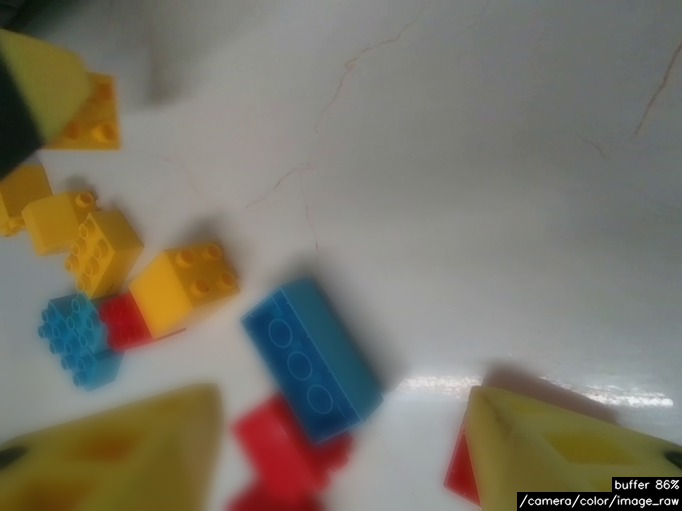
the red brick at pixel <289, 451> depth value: 17.4 centimeters.
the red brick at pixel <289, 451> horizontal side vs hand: Left.
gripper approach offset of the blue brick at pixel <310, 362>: 6.5 centimeters.
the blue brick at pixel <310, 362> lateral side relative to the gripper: Left.
